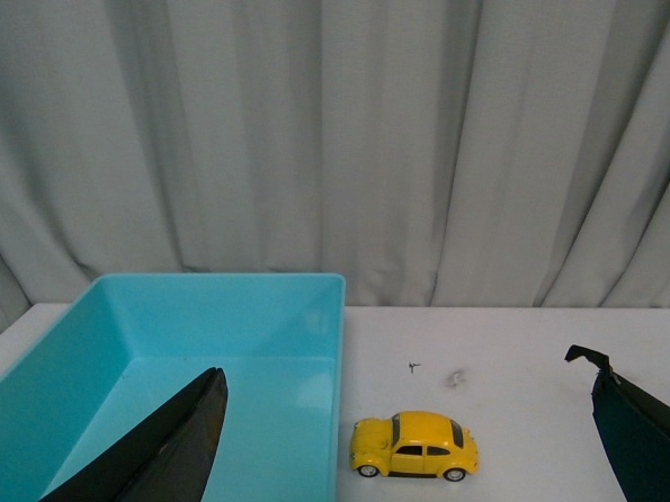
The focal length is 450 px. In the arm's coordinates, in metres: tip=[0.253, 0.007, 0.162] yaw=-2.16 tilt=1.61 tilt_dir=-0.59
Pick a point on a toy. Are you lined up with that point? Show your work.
Toy: pixel (417, 444)
Going straight down, the gripper lands: below the image
Error right in the image ≈ 0.041 m
Error up in the image ≈ 0.171 m
Image right, in the arm's axes = (cos(yaw), sin(yaw)) = (cos(-2.16), sin(-2.16)) = (-0.556, -0.831)
Image up, in the arm's axes = (-sin(yaw), cos(yaw)) = (0.831, -0.556)
Move = error right · image right + error up · image up = 0.041 · (-0.556, -0.831) + 0.171 · (0.831, -0.556) = (0.119, -0.129) m
Target = tip + move = (0.253, 0.007) + (0.119, -0.129) = (0.372, -0.122) m
Length of the move = √(0.119² + (-0.129)²) = 0.176 m
Lined up (within 0.02 m)? 0.176 ≥ 0.02, so no
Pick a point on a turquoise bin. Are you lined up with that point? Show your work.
Turquoise bin: pixel (136, 338)
Going straight down, the gripper lands: below the image
Error right in the image ≈ -0.240 m
Error up in the image ≈ 0.311 m
Image right, in the arm's axes = (cos(yaw), sin(yaw)) = (cos(-2.16), sin(-2.16)) = (-0.556, -0.831)
Image up, in the arm's axes = (-sin(yaw), cos(yaw)) = (0.831, -0.556)
Move = error right · image right + error up · image up = -0.240 · (-0.556, -0.831) + 0.311 · (0.831, -0.556) = (0.392, 0.027) m
Target = tip + move = (0.253, 0.007) + (0.392, 0.027) = (0.645, 0.034) m
Length of the move = √(0.392² + 0.027²) = 0.393 m
Lined up (within 0.02 m)? 0.393 ≥ 0.02, so no
